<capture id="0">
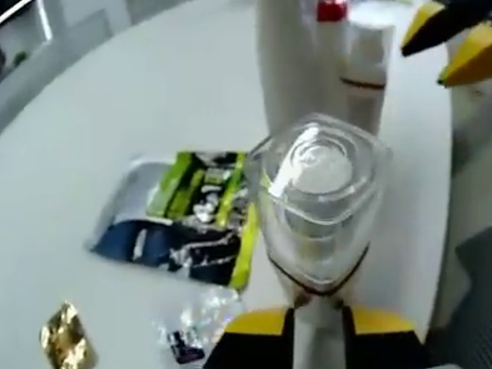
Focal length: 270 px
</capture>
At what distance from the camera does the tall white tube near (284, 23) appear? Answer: ~9.1 cm
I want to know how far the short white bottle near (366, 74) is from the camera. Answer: ~13.3 cm
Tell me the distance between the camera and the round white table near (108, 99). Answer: ~40.9 cm
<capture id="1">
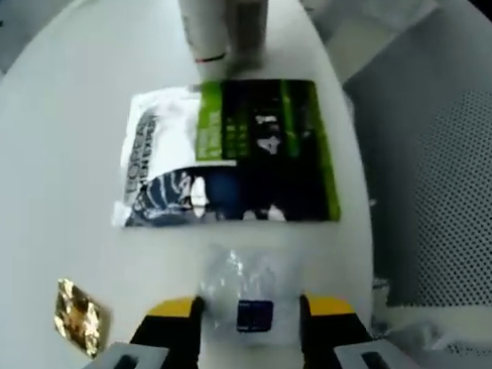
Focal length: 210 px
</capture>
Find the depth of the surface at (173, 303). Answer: ~8.7 cm
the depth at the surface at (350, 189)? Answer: ~13.7 cm
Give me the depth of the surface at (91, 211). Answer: ~13.2 cm
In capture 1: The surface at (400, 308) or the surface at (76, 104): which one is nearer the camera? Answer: the surface at (400, 308)
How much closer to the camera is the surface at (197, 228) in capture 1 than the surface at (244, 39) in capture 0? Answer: 33.1 cm
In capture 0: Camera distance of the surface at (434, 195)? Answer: ~16.9 cm
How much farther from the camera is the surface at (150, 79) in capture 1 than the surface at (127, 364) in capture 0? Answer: 3.3 cm
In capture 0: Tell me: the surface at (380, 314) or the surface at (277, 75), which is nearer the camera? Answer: the surface at (380, 314)
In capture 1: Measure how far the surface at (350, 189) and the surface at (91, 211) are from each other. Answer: ~19.7 cm
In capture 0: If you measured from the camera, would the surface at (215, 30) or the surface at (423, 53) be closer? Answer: the surface at (423, 53)
